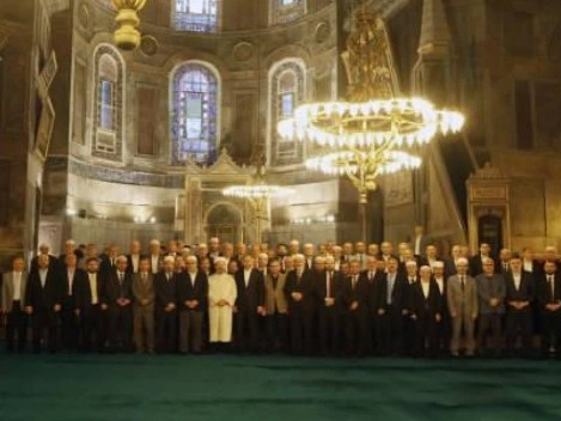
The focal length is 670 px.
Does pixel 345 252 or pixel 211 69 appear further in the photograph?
pixel 211 69

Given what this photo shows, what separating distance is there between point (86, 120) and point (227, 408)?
60.3 feet

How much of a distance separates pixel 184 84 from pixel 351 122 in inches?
552

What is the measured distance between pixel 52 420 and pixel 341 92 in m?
18.5

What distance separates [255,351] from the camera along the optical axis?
386 inches

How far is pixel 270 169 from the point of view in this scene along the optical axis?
2428cm

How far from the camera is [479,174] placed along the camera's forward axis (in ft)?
46.2

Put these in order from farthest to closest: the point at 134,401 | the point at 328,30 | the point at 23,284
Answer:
the point at 328,30, the point at 23,284, the point at 134,401

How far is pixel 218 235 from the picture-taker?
22927mm

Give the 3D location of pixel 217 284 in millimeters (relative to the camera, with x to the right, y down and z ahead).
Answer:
(-932, 1080, 9801)

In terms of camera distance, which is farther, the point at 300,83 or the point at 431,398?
the point at 300,83

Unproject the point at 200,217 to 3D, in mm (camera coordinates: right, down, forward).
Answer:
(-2692, 221, 22383)

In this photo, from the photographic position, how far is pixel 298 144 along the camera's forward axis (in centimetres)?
2413

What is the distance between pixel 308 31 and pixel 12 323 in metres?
17.3

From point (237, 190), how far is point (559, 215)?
9.40 meters

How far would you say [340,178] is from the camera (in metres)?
22.1

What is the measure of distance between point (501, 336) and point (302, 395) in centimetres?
489

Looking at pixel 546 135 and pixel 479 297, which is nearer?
pixel 479 297

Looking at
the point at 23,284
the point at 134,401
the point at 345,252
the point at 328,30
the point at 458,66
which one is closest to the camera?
the point at 134,401

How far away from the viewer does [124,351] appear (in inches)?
375

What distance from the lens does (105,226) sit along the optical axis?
22264 millimetres

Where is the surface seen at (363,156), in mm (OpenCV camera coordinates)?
(1564, -1035, 12880)

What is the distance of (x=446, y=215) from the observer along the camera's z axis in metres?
14.9
